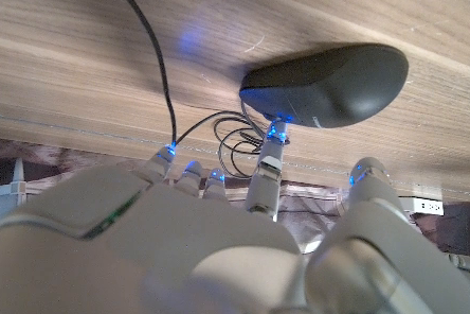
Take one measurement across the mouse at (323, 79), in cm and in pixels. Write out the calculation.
Physical size ≈ 4.3 cm
Edges: (318, 52), (334, 127)
Apparent size = √((334 - 318)² + (127 - 52)²) = 77 px
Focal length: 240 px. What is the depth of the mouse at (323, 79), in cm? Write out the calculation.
Depth = focal length × physical size / apparent size = 240 × 4.3 / 77 = 13.4 cm
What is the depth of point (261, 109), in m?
0.166
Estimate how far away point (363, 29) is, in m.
0.119
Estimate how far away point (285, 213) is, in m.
0.744
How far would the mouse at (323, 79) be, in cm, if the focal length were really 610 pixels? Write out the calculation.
Depth = focal length × physical size / apparent size = 610 × 4.3 / 77 = 34.1 cm
